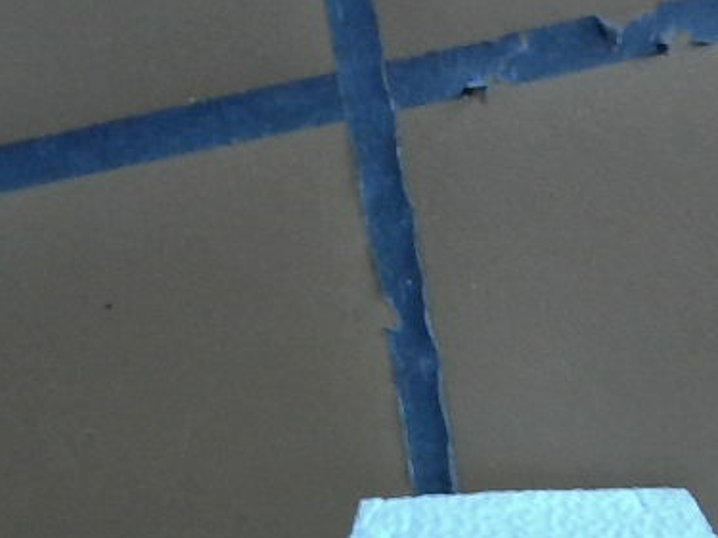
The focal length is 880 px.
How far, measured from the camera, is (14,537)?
0.191 meters

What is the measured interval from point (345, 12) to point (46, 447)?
0.108m

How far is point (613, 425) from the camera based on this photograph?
16.5 centimetres

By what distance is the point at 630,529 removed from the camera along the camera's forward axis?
0.114m

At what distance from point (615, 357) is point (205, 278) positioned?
8.4 cm

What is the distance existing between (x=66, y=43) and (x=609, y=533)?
0.148m

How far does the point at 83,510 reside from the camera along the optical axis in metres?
0.188

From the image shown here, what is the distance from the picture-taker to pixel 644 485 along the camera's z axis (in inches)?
6.41

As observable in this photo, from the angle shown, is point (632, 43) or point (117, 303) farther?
point (117, 303)

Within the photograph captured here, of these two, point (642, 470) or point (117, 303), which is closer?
point (642, 470)

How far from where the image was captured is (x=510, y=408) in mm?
169

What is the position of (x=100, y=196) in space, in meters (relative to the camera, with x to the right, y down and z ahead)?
(-0.053, -0.015, 0.191)

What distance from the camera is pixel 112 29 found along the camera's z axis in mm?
192

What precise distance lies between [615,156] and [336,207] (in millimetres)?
56

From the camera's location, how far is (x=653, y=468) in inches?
6.40

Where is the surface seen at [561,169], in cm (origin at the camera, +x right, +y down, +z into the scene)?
(3.9, -1.9, 17.0)

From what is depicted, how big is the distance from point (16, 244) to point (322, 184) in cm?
6.6

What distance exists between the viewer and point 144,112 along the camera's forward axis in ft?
0.622

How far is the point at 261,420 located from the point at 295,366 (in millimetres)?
13

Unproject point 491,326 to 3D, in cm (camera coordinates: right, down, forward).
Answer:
(2.6, 1.1, 17.1)

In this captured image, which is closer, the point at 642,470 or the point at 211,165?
the point at 642,470
